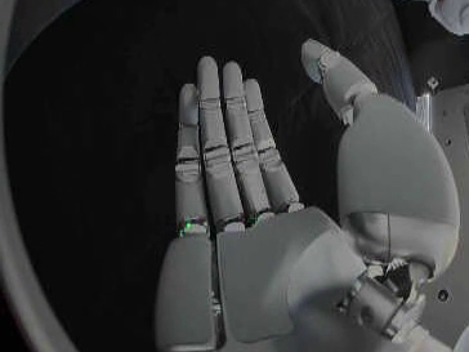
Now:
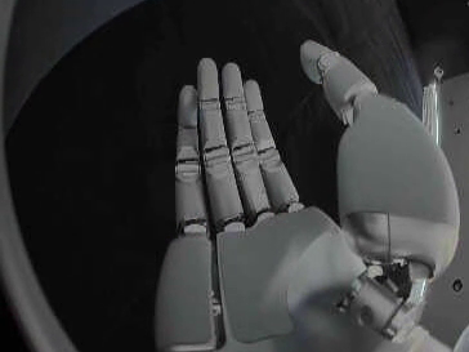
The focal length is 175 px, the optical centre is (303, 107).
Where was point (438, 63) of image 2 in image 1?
[432, 74]
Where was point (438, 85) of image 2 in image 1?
[432, 96]
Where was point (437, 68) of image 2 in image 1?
[431, 79]
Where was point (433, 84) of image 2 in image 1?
[427, 94]
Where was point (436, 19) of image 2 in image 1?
[433, 30]
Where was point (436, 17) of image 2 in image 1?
[433, 27]
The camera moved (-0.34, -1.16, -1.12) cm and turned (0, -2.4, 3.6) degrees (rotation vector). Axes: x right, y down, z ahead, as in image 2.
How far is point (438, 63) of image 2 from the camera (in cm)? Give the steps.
Match in image 1: (432, 74)
Lens distortion: too large to triangulate
Depth by eye ≈ 228.5 cm
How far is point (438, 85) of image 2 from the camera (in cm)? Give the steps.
Match in image 1: (432, 96)
Lens distortion: too large to triangulate
Depth by eye ≈ 247.8 cm
